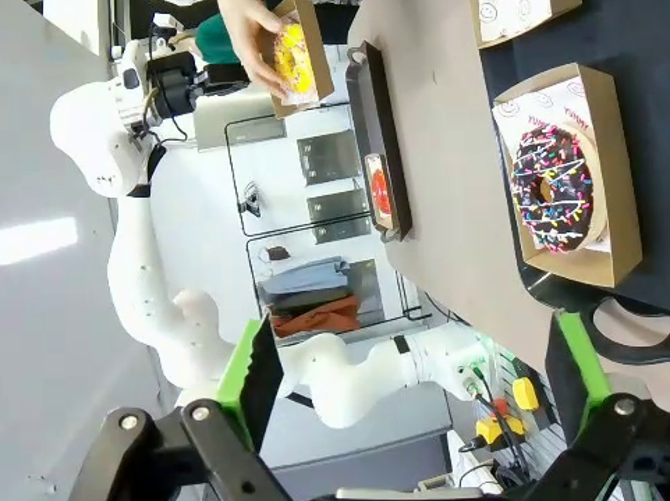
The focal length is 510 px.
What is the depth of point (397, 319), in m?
4.643
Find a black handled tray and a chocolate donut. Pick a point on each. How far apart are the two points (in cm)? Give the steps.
Black handled tray: at (665, 21), depth ≈ 25.2 cm
Chocolate donut: at (553, 189), depth ≈ 34.1 cm
Difference across the image ≈ 10.6 cm
Depth difference = 34.1 - 25.2 = 8.9 cm
Straight-line distance = √(difference across the image² + depth difference²) = √(10.6² + 8.9²) = 13.8 cm
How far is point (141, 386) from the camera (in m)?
3.456
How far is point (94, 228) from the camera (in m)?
3.317
